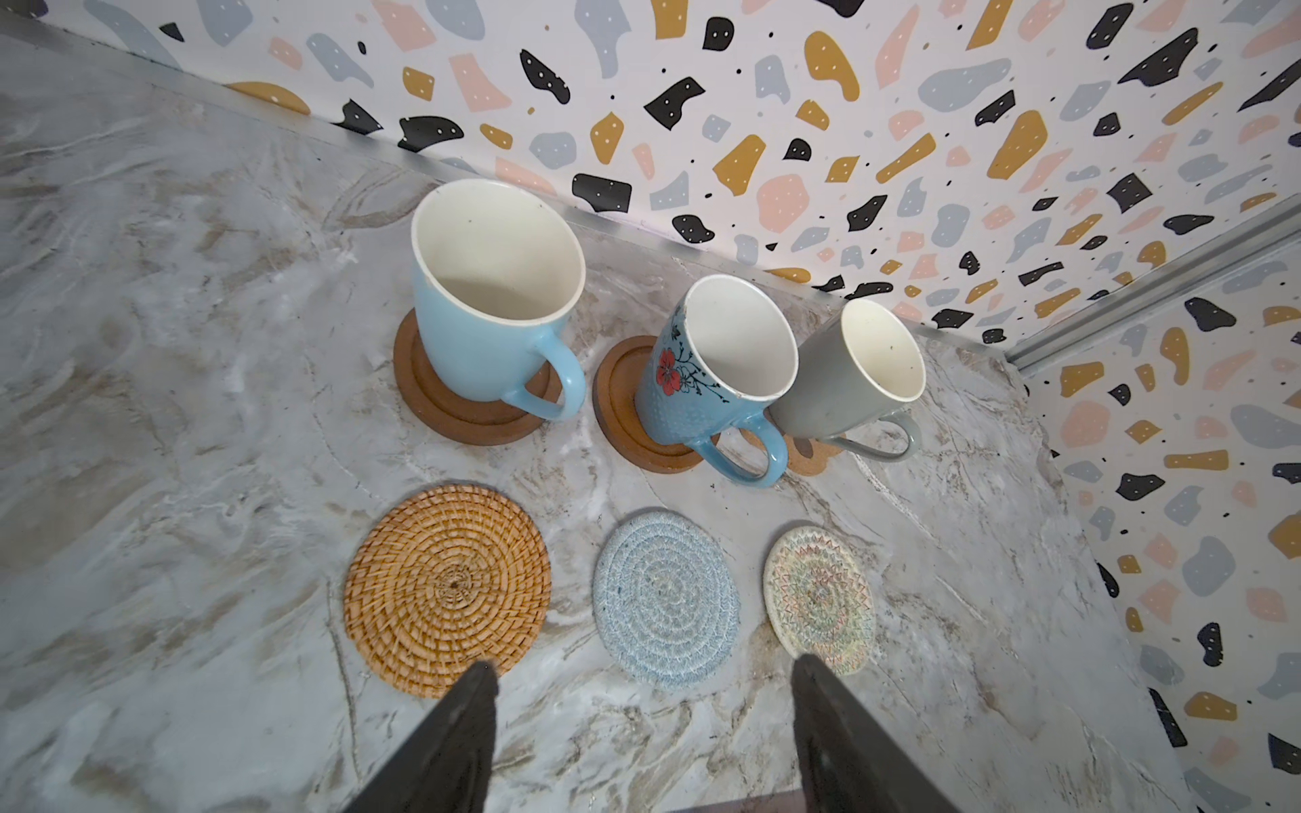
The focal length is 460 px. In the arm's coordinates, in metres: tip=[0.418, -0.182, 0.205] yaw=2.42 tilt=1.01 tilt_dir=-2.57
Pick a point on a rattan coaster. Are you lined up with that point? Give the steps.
Rattan coaster: at (449, 577)
Where the gripper would land, going straight down: (495, 692)
Error right in the image ≈ -0.033 m
Error up in the image ≈ 0.053 m
Image right, in the arm's axes = (cos(yaw), sin(yaw)) = (cos(2.42), sin(2.42)) = (-0.751, 0.661)
Image up, in the arm's axes = (-sin(yaw), cos(yaw)) = (-0.661, -0.751)
Move = error right * image right + error up * image up = -0.033 * (-0.751, 0.661) + 0.053 * (-0.661, -0.751) = (-0.010, -0.062) m
New position = tip + move = (0.418, -0.182) + (-0.010, -0.062) = (0.408, -0.244) m
Length of the move = sqrt((-0.010)^2 + (-0.062)^2) = 0.063 m
Lined up (within 0.02 m)? 0.063 >= 0.02, so no
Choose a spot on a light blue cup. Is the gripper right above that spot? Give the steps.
Light blue cup: at (725, 357)
Where the gripper would land, going straight down: (495, 692)
Error right in the image ≈ 0.115 m
Error up in the image ≈ 0.187 m
Image right, in the arm's axes = (cos(yaw), sin(yaw)) = (cos(2.42), sin(2.42)) = (-0.751, 0.661)
Image up, in the arm's axes = (-sin(yaw), cos(yaw)) = (-0.661, -0.751)
Move = error right * image right + error up * image up = 0.115 * (-0.751, 0.661) + 0.187 * (-0.661, -0.751) = (-0.210, -0.064) m
New position = tip + move = (0.418, -0.182) + (-0.210, -0.064) = (0.208, -0.246) m
Length of the move = sqrt((-0.210)^2 + (-0.064)^2) = 0.220 m
Lined up (within 0.02 m)? 0.220 >= 0.02, so no
